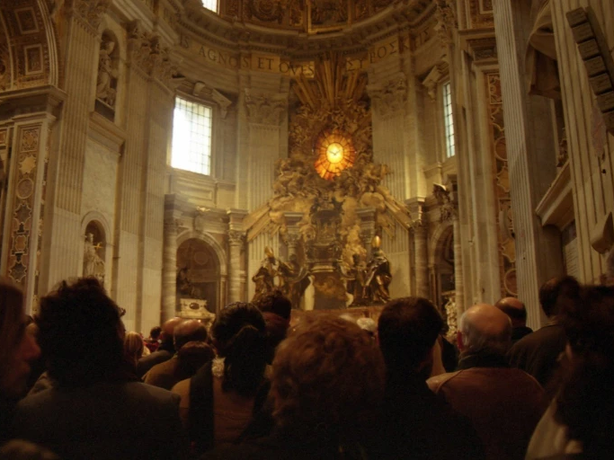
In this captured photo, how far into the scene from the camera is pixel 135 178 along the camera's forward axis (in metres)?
15.7

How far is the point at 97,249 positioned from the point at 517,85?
10291 millimetres

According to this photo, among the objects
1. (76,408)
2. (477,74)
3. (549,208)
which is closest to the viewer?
(76,408)

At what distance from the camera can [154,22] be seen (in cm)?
1663

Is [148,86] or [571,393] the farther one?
[148,86]

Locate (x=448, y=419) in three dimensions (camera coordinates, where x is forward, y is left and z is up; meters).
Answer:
(2.00, -0.48, -0.64)

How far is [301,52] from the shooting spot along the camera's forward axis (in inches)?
857

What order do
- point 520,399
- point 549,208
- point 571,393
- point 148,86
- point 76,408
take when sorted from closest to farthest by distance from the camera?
point 571,393
point 76,408
point 520,399
point 549,208
point 148,86

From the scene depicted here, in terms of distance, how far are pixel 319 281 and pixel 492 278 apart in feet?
30.1

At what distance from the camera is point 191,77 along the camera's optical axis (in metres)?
19.5

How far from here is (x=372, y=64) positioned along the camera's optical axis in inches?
820

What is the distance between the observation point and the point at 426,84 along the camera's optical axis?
63.9ft

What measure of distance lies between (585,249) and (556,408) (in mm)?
3948

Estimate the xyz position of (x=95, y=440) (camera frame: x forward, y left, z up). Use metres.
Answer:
(1.83, 0.66, -0.66)

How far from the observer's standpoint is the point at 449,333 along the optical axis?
14562mm

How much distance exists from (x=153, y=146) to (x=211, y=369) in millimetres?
14772

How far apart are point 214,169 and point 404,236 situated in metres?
6.83

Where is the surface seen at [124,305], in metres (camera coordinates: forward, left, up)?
(14.60, 4.52, -1.88)

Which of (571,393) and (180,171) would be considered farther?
(180,171)

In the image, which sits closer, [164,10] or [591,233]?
[591,233]

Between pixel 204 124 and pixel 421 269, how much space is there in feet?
29.0

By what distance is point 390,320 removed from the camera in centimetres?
215

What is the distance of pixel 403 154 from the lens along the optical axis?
19.5 metres
